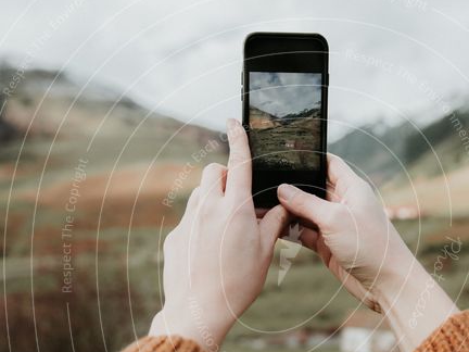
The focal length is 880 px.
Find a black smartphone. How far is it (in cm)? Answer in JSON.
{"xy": [287, 112], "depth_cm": 68.6}
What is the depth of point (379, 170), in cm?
90.0
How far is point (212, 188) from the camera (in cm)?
67.0
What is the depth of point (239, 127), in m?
0.685
